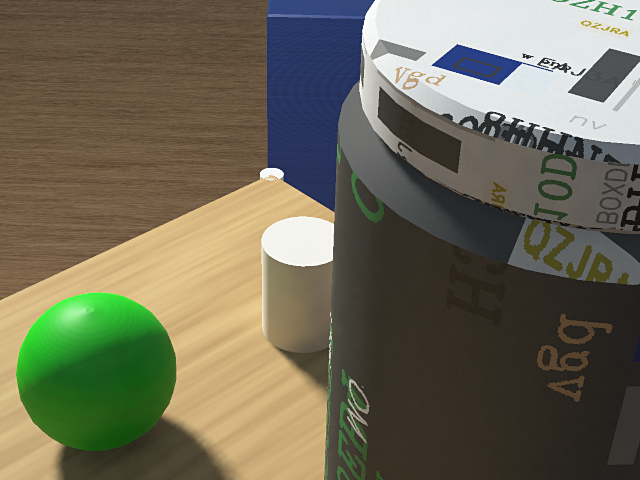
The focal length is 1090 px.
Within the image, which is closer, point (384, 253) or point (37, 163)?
point (384, 253)

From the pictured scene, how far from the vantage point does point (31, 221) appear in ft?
9.485

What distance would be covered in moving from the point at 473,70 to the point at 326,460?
0.340 ft

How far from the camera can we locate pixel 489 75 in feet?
0.546

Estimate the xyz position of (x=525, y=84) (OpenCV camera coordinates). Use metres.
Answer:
(0.031, -0.023, 0.164)

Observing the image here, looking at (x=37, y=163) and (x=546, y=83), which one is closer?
(x=546, y=83)

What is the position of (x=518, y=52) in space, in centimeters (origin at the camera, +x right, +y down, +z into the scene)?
(3.1, -3.0, 17.3)

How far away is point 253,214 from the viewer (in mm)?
372

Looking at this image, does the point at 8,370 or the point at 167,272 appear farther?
the point at 167,272

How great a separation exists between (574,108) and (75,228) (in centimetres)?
279.5

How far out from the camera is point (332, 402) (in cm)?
22.0

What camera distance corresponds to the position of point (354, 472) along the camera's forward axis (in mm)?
213

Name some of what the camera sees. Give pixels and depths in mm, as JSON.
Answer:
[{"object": "ball", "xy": [96, 371], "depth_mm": 258}]

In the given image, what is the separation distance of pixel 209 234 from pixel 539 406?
20.3 cm

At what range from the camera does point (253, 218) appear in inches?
14.57

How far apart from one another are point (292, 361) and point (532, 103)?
0.167 meters

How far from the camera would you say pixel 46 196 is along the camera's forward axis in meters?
2.989

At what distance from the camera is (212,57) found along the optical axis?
3702 millimetres
